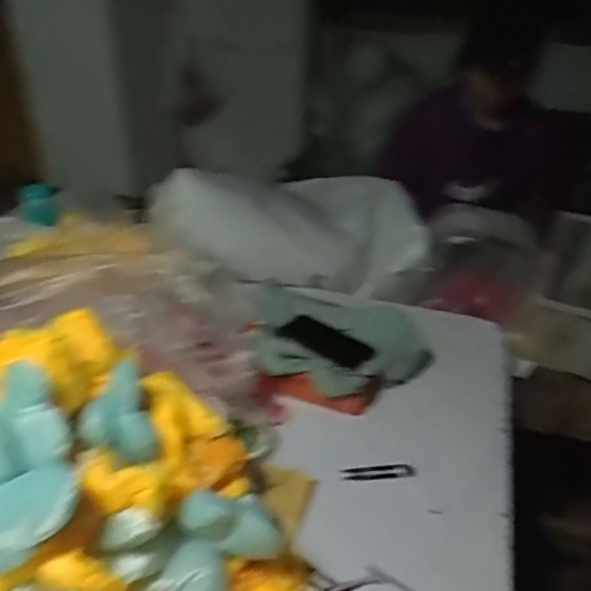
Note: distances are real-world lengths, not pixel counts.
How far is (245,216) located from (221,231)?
0.198ft

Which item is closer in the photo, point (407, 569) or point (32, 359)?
point (32, 359)

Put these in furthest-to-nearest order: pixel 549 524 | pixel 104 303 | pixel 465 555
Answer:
pixel 549 524 > pixel 104 303 > pixel 465 555

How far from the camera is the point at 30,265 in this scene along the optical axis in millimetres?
895

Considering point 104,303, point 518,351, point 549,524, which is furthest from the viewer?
point 549,524

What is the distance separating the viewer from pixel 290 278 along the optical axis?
1256 millimetres

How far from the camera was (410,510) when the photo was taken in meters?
0.78

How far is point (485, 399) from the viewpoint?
3.094ft

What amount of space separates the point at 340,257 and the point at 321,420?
0.44 meters

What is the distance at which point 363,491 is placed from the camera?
0.81 metres

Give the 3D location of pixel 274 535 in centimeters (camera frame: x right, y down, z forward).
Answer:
(-2.1, 24.8, 60.4)

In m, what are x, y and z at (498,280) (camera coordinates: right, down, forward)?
(0.446, -0.033, 1.286)

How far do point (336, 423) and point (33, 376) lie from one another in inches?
18.32

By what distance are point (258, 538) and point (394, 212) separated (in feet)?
2.74

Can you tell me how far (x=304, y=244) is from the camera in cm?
123.4

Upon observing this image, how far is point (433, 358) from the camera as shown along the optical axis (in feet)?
3.26

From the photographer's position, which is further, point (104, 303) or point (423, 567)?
point (104, 303)

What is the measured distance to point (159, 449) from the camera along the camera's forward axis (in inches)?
25.15

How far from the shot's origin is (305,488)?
80.9 centimetres

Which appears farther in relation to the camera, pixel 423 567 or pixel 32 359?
pixel 423 567

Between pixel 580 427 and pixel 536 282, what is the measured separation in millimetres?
387

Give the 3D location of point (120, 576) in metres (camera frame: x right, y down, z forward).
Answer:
(-0.161, 0.258, 0.538)

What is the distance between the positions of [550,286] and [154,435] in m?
1.04
